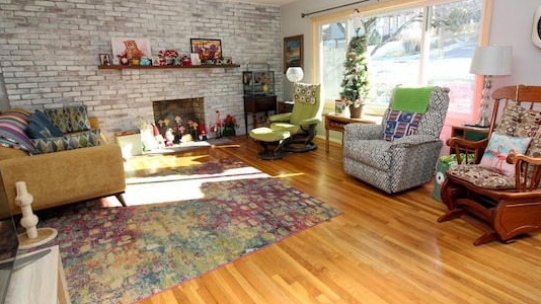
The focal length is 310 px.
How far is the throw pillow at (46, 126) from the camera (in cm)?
305.5
